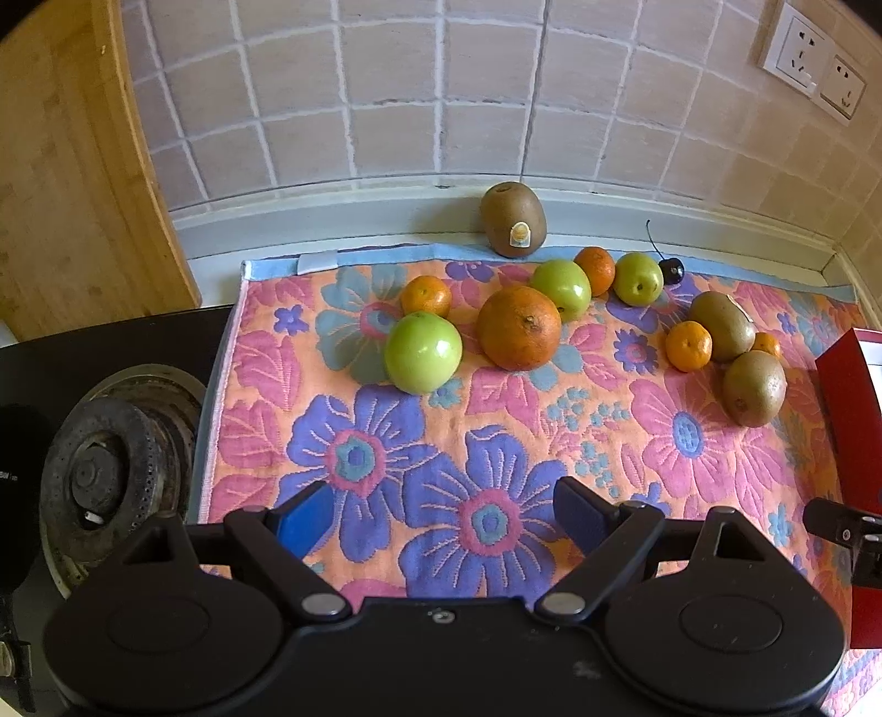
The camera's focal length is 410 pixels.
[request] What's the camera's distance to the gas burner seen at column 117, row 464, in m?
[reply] Approximately 0.211 meters.
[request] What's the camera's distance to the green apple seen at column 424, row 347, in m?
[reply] Approximately 0.256 meters.
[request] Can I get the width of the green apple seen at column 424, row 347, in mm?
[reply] Approximately 49 millimeters.
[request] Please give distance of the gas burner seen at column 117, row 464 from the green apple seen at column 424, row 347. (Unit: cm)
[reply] Approximately 22.7 centimeters.
